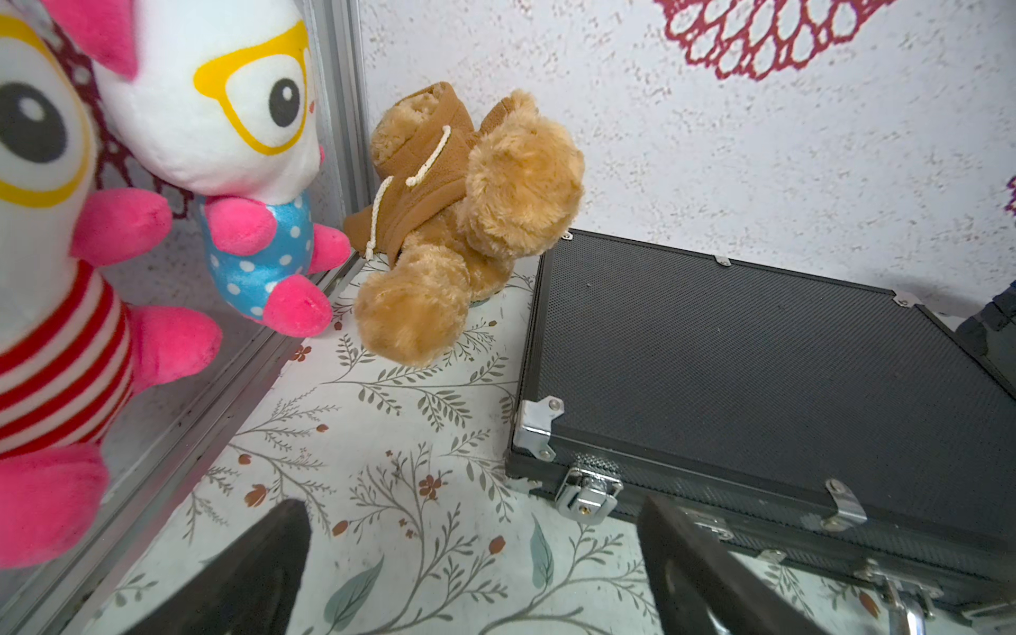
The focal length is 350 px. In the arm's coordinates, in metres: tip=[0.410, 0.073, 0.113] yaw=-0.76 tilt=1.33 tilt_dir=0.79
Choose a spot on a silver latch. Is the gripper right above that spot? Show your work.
Silver latch: pixel (588, 492)
Going straight down, the gripper lands at: (470, 616)
Gap right in the picture ≈ 0.055 m
Gap up in the picture ≈ 0.038 m
Picture right, in the arm's axes = (cos(yaw), sin(yaw)) = (cos(-0.76), sin(-0.76)) = (0.725, -0.689)
Picture up, in the arm's axes = (-sin(yaw), cos(yaw)) = (0.689, 0.725)
Move = gap right * picture right + gap up * picture up = 0.055 * (0.725, -0.689) + 0.038 * (0.689, 0.725) = (0.066, -0.010) m
Target = tip + move = (0.410, 0.073) + (0.066, -0.010) = (0.476, 0.063) m
Distance to move = sqrt(0.066^2 + (-0.010)^2) = 0.067 m
Lined up (within 0.02 m)? 0.067 >= 0.02, so no
